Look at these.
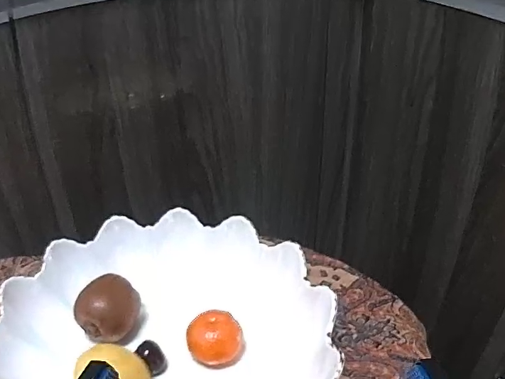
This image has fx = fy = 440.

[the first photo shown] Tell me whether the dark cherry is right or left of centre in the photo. Left
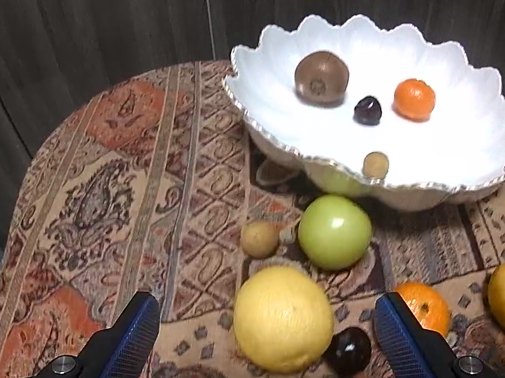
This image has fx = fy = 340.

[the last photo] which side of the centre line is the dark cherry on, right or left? Right
